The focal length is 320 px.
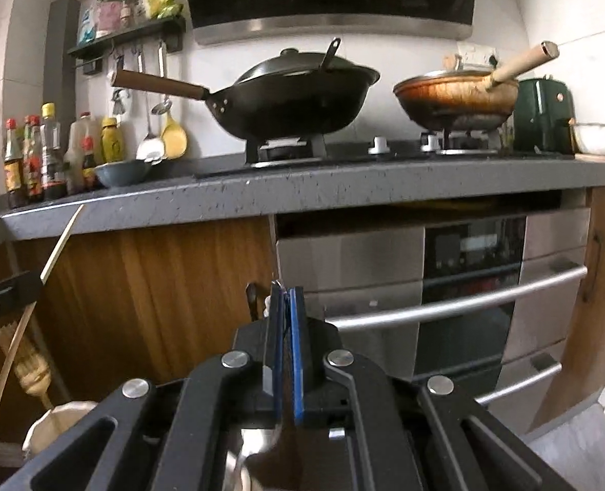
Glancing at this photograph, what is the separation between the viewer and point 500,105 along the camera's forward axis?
52.0 centimetres

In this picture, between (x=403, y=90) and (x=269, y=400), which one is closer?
(x=269, y=400)

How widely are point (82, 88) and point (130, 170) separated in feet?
1.77

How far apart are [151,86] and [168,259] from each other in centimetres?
28.2

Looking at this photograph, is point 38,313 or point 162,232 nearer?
point 162,232

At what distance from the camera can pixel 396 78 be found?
0.86 m

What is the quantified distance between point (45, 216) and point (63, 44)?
82.3cm

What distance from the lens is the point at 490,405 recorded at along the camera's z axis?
19.89 inches

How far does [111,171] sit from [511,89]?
90.4cm

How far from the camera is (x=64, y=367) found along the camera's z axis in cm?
45.2

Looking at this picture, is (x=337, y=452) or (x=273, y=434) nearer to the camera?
(x=273, y=434)

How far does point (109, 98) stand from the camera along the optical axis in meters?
0.80

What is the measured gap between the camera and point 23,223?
34.4 centimetres

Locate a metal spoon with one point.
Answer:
(244, 449)

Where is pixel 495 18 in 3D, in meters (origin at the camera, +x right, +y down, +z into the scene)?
(0.746, -0.822, 0.785)

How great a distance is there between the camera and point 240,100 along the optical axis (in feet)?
1.67

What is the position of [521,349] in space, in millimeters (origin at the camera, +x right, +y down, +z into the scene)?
(426, 210, 481)

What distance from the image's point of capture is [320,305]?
426mm
